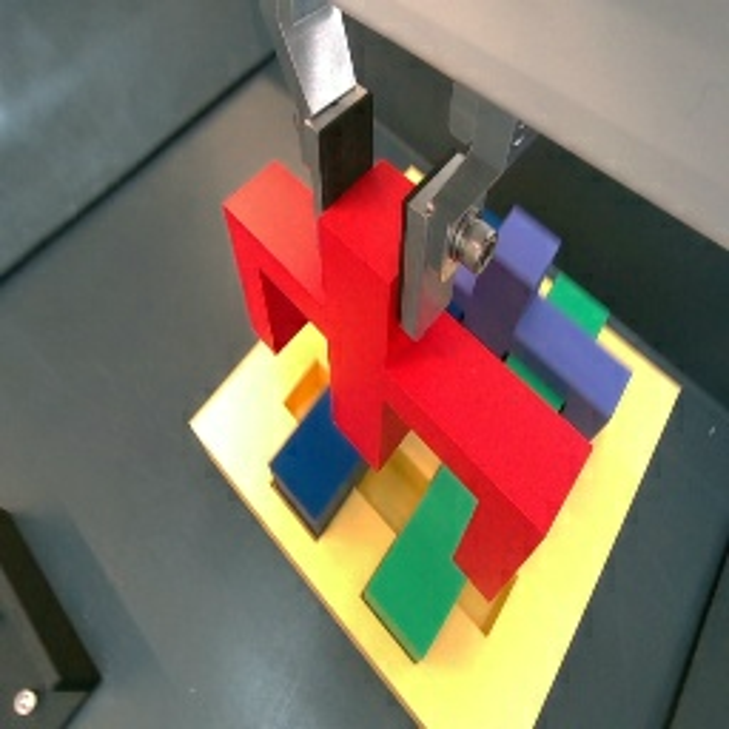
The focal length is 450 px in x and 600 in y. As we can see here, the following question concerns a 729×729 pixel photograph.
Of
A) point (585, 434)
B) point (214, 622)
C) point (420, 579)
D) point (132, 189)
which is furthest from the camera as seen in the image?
point (132, 189)

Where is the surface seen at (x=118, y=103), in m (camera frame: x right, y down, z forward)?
(-0.225, -0.185, 0.416)

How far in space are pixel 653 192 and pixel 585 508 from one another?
0.783 ft

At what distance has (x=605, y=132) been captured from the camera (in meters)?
0.06

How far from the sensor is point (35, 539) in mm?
307

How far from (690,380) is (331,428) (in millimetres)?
304

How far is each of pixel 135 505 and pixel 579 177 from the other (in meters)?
0.38

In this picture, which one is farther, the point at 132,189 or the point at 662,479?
the point at 132,189

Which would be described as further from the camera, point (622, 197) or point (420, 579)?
point (622, 197)

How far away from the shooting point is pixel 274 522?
26.0 centimetres

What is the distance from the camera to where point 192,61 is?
44.7cm

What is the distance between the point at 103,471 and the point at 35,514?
4.9 centimetres

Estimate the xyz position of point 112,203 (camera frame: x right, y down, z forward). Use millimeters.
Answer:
(-231, -114, 417)

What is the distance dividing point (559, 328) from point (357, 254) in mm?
172

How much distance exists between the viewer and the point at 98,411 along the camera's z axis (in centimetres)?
34.2

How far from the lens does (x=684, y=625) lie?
29.3 cm

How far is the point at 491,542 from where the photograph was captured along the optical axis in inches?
6.40

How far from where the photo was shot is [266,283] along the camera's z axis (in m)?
0.21

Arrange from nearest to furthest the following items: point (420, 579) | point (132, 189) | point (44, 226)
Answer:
point (420, 579) < point (44, 226) < point (132, 189)

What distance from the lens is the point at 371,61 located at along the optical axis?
16.72 inches

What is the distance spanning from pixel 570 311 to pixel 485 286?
6.8 centimetres

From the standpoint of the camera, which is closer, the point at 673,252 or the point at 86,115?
the point at 673,252

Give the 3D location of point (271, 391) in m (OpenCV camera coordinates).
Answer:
(-0.055, 0.013, 0.290)
